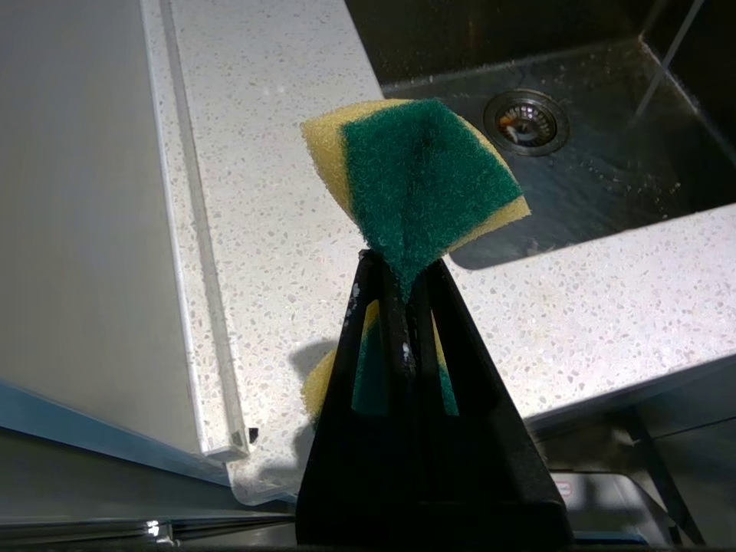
Q1. Judging from the image, how far is the spot at (711, 151) from the spot at (583, 271) (m)? Answer in JSON.
A1. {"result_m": 0.447}

Q2. What depth does the camera see the spot at (417, 78) at (m)? Answer in JSON.
A2. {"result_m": 0.663}

Q3. i need the depth for the spot at (284, 416)
Report lengths in m. Answer in JSON.
A3. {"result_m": 0.293}

Q4. What's the camera's distance to the spot at (583, 271) (m)? Answer in JSON.
A4. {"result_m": 0.334}

Q5. Checking: how far is the spot at (583, 177) from my camera right now (m)? Answer in JSON.
A5. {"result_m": 0.617}

Q6. Along the viewing direction, how far away is the spot at (711, 151) (m)? Answer in JSON.
A6. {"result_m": 0.637}

